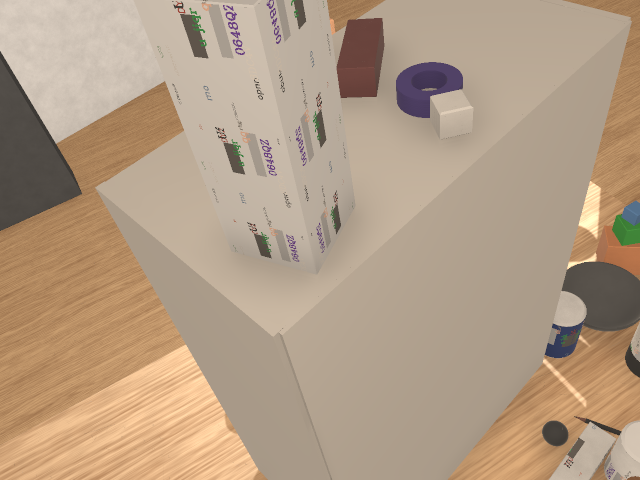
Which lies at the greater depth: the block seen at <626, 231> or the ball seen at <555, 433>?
block
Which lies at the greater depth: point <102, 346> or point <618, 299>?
point <102, 346>
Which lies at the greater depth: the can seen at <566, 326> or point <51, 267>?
point <51, 267>
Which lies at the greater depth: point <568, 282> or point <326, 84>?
point <568, 282>
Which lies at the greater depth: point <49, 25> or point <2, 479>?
point <49, 25>
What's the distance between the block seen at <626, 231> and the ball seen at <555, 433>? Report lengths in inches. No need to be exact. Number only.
16
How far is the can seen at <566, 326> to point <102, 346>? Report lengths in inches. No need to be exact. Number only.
69
